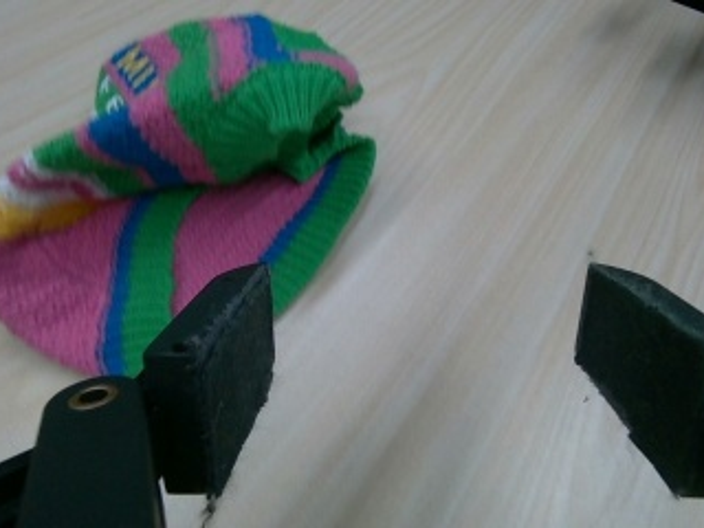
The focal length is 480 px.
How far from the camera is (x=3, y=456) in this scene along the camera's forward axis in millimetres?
162

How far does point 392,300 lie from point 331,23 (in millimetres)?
206

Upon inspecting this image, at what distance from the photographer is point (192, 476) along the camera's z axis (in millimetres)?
72

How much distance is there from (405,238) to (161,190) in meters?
0.109

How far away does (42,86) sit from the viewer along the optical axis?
0.263 metres

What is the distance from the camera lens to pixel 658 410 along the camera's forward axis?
0.074 meters

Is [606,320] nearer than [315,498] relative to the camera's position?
Yes

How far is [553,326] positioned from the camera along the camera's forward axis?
195mm

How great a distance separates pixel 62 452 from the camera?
0.058 meters

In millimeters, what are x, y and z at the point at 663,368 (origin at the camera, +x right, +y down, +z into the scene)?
(50, 17, 73)

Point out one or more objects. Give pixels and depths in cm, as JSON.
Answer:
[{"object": "hat", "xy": [172, 188], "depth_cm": 21.4}]

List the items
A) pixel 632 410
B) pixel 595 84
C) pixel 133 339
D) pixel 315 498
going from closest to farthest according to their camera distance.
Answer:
pixel 632 410
pixel 315 498
pixel 133 339
pixel 595 84

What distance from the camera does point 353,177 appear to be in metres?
0.225

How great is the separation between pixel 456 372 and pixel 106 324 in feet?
0.430

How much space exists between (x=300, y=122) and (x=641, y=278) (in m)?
0.142

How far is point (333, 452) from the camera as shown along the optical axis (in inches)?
6.53

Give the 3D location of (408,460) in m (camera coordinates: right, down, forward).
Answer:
(0.020, 0.069, 0.165)
